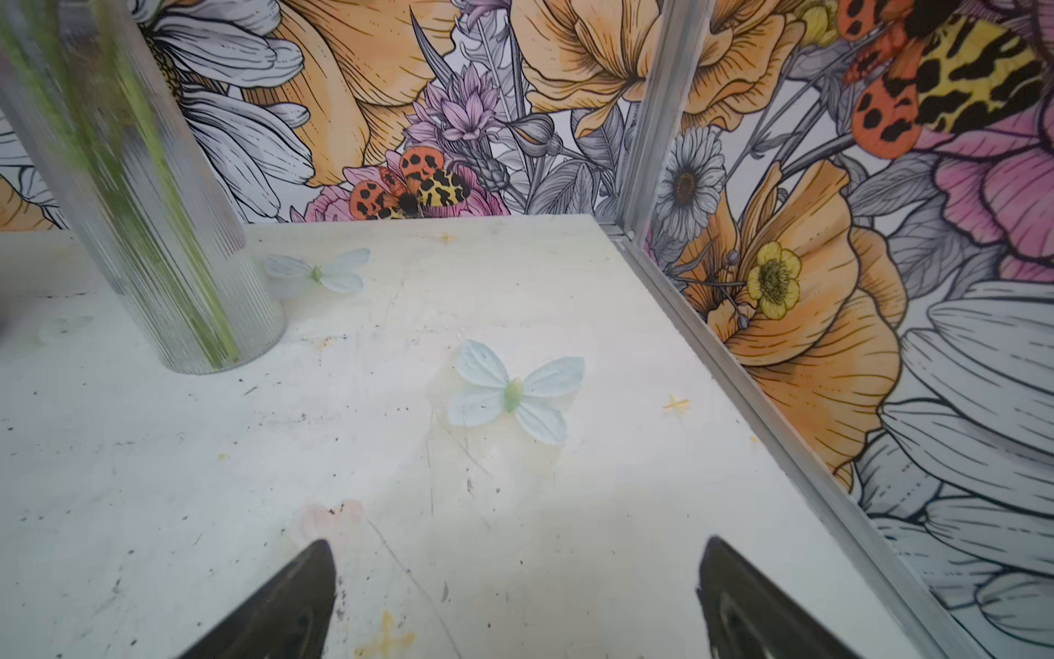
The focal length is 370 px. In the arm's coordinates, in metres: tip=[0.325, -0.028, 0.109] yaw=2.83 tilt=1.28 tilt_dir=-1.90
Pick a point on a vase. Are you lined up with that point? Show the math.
Vase: at (89, 106)
Where the gripper would land if it went straight down: (501, 651)
Gap right in the image ≈ -0.214 m
Gap up in the image ≈ 0.182 m
Image right, in the arm's axes = (cos(yaw), sin(yaw)) = (cos(2.83), sin(2.83)) = (-0.952, 0.307)
Image up, in the arm's axes = (-sin(yaw), cos(yaw)) = (-0.307, -0.952)
Move = gap right * image right + gap up * image up = -0.214 * (-0.952, 0.307) + 0.182 * (-0.307, -0.952) = (0.148, -0.239) m
Goal = tip + move = (0.325, -0.028) + (0.148, -0.239) = (0.473, -0.267) m
Length of the move = sqrt(0.148^2 + (-0.239)^2) = 0.281 m
Lined up (within 0.02 m)? 0.281 >= 0.02, so no
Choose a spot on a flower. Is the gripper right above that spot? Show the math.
Flower: at (807, 268)
Where the gripper would land if it went straight down: (501, 651)
Gap right in the image ≈ 0.251 m
Gap up in the image ≈ 0.230 m
Image right, in the arm's axes = (cos(yaw), sin(yaw)) = (cos(2.83), sin(2.83)) = (-0.952, 0.307)
Image up, in the arm's axes = (-sin(yaw), cos(yaw)) = (-0.307, -0.952)
Move = gap right * image right + gap up * image up = 0.251 * (-0.952, 0.307) + 0.230 * (-0.307, -0.952) = (-0.310, -0.142) m
Goal = tip + move = (0.325, -0.028) + (-0.310, -0.142) = (0.015, -0.170) m
Length of the move = sqrt((-0.310)^2 + (-0.142)^2) = 0.341 m
Lined up (within 0.02 m)? 0.341 >= 0.02, so no
